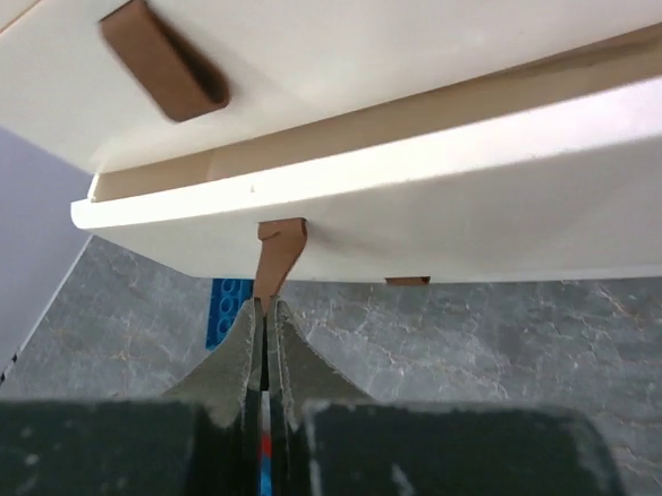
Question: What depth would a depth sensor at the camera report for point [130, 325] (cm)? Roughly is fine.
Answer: 43 centimeters

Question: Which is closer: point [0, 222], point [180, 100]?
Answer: point [180, 100]

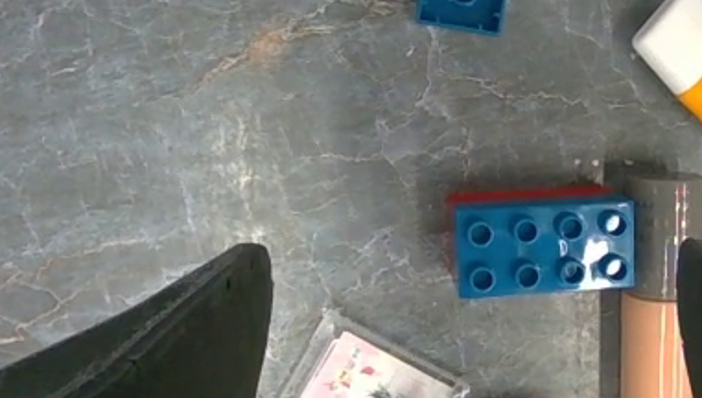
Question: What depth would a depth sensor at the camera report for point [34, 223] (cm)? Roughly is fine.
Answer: 32 centimeters

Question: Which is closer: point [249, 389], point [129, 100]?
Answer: point [249, 389]

